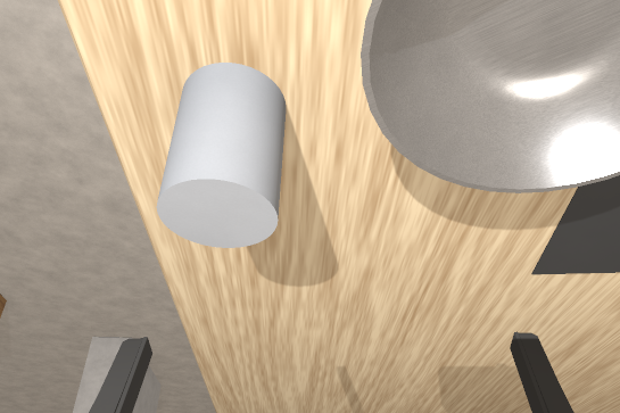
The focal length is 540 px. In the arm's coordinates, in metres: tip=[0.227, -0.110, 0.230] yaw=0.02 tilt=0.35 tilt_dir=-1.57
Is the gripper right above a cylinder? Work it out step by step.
Cylinder: at (225, 158)
Going straight down, the gripper lands at: (335, 19)
Offset right in the picture ≈ -0.043 m
Offset up in the picture ≈ -0.023 m
Picture right, in the arm's axes = (cos(yaw), sin(yaw)) = (cos(0.02), sin(0.02)) = (1.000, 0.020)
Picture up, in the arm's axes = (-sin(yaw), cos(yaw)) = (-0.020, 1.000)
Move = offset right · picture right + offset up · picture up = -0.043 · (1.000, 0.020) + (-0.023) · (-0.020, 1.000) = (-0.043, -0.024) m
New position = tip + move = (0.227, -0.110) + (-0.043, -0.024) = (0.184, -0.134) m
Length of the move = √((-0.043)² + (-0.024)²) = 0.049 m
Lined up (within 0.02 m)? 0.049 ≥ 0.02, so no
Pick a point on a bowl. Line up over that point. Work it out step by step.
Bowl: at (545, 73)
Going straight down, the gripper lands at: (335, 19)
Offset right in the picture ≈ 0.095 m
Offset up in the picture ≈ -0.021 m
Picture right, in the arm's axes = (cos(yaw), sin(yaw)) = (cos(0.02), sin(0.02)) = (1.000, 0.020)
Picture up, in the arm's axes = (-sin(yaw), cos(yaw)) = (-0.020, 1.000)
Move = offset right · picture right + offset up · picture up = 0.095 · (1.000, 0.020) + (-0.021) · (-0.020, 1.000) = (0.095, -0.019) m
New position = tip + move = (0.227, -0.110) + (0.095, -0.019) = (0.322, -0.129) m
Length of the move = √(0.095² + (-0.019)²) = 0.097 m
Lined up to begin with (within 0.02 m)? 0.097 ≥ 0.02, so no
